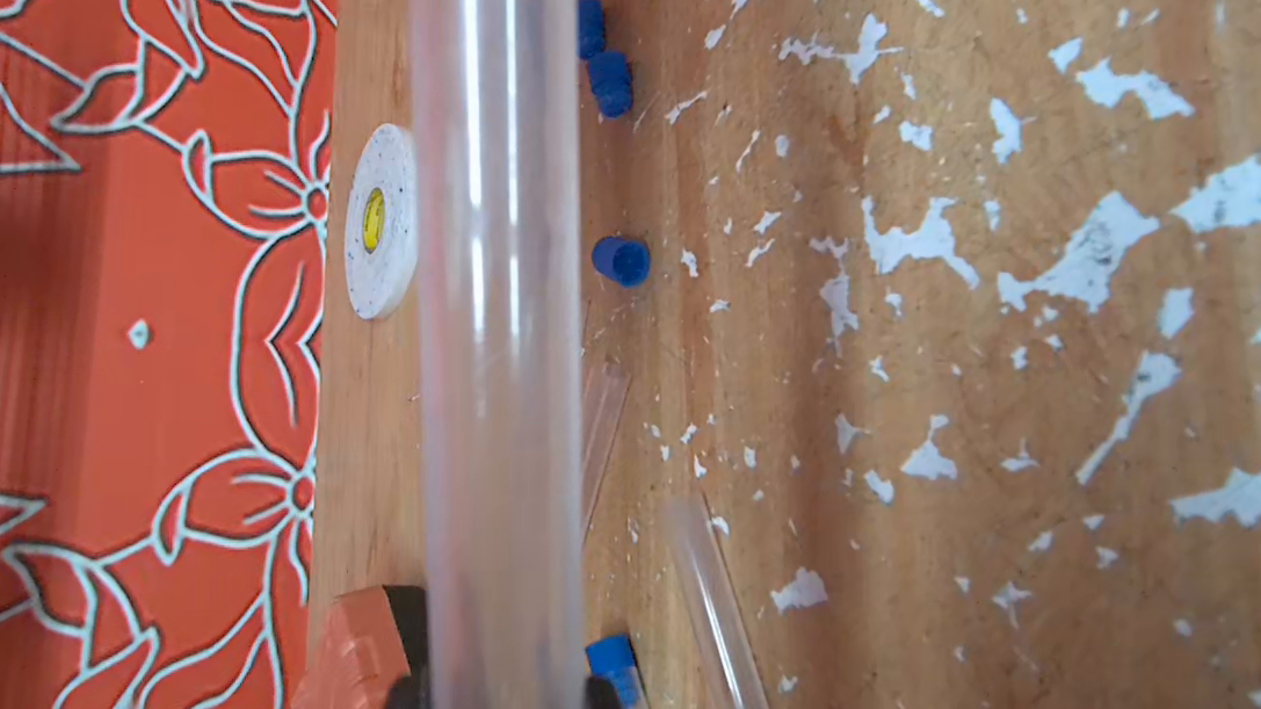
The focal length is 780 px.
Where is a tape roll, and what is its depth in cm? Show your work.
Pixel: (383, 201)
Edges: (380, 125), (380, 316)
Apparent span = 316 − 125 = 191 px
Actual span ≈ 12.3 cm
Distance = focal length × actual span / apparent span = 780 × 12.3 / 191 = 50.2 cm
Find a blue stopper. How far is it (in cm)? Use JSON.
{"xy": [622, 259], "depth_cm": 28.3}
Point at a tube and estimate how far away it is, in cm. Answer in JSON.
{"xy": [738, 689], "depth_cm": 23.1}
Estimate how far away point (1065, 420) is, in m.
0.16
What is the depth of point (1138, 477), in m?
0.15
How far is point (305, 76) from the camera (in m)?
0.71
